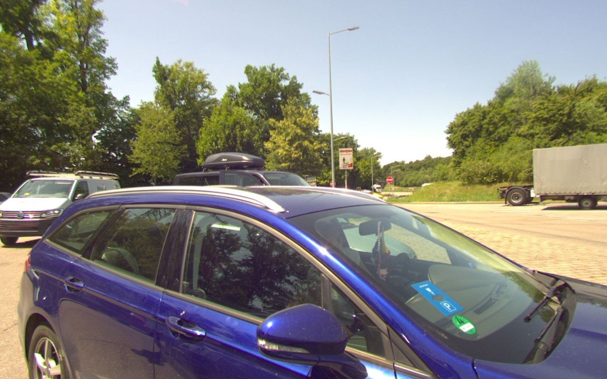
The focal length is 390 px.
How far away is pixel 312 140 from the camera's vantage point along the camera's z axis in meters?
24.4

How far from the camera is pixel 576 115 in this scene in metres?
37.8

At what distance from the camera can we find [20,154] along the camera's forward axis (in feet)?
76.1

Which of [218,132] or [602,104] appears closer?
[218,132]

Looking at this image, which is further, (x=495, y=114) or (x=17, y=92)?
(x=495, y=114)

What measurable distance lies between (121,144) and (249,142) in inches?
501

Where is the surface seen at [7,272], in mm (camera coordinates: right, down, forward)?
(-5516, 1500, 6828)

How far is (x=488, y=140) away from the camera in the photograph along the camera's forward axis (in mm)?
46465

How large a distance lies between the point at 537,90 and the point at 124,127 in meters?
44.0

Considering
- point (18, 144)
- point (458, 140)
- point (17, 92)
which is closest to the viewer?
point (17, 92)

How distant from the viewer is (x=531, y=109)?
47.1 meters

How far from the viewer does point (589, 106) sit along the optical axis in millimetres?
38294

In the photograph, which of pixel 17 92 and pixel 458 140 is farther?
pixel 458 140

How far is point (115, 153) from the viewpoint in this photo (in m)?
36.4

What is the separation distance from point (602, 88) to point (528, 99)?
22.4ft

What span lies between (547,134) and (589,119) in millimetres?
3202

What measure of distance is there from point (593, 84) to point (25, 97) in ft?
173

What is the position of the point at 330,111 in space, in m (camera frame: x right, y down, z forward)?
(1.81, -5.33, 27.28)

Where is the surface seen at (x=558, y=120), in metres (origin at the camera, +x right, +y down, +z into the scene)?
(22.80, -6.08, 36.75)

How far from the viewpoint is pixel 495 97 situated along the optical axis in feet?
168

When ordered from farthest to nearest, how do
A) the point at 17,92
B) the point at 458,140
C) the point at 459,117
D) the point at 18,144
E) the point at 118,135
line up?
the point at 459,117 > the point at 458,140 > the point at 118,135 > the point at 18,144 > the point at 17,92

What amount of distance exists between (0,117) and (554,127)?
145 feet

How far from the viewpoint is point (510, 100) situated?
1792 inches
